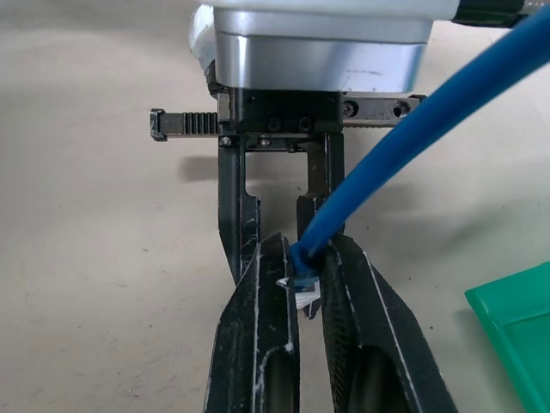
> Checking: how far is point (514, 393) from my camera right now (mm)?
I'd estimate 124 mm.
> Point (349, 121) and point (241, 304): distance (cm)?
Estimated: 8.6 cm.
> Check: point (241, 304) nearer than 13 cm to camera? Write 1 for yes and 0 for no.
1
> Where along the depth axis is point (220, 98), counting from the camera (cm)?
Depth: 11.3 cm.
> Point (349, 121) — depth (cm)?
Approximately 12.7 cm.
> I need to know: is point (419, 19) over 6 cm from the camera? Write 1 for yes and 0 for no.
1
